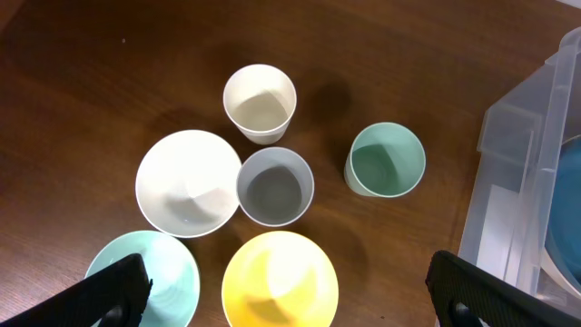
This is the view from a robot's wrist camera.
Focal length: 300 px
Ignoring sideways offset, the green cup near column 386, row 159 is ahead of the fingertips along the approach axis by 265 mm.
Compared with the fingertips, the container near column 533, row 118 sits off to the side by 235 mm to the right.
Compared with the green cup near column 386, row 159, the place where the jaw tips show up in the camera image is lower.
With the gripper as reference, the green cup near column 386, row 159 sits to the right.
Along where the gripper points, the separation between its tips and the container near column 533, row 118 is 203 mm.
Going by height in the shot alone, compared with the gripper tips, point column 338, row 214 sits higher.
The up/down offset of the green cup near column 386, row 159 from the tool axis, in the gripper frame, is 85 mm down.
